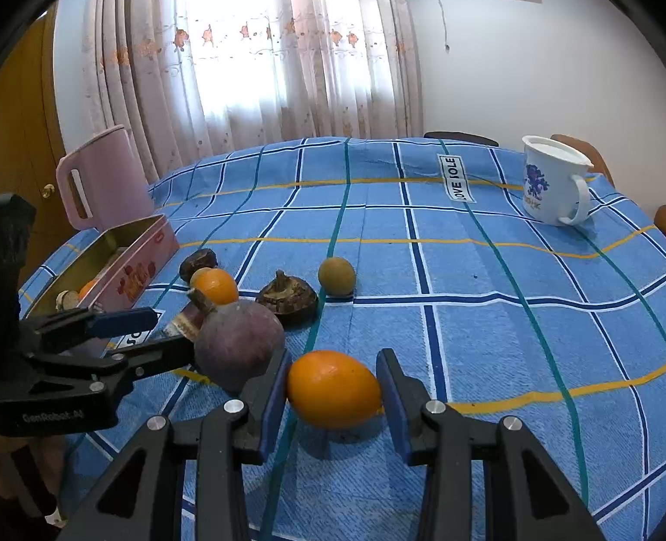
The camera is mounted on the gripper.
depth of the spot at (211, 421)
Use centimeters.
6.4 cm
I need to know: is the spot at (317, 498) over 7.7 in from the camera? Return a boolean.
false
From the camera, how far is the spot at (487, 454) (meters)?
0.057 m
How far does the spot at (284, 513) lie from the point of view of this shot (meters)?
0.078 m
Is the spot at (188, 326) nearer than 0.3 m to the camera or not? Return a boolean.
true
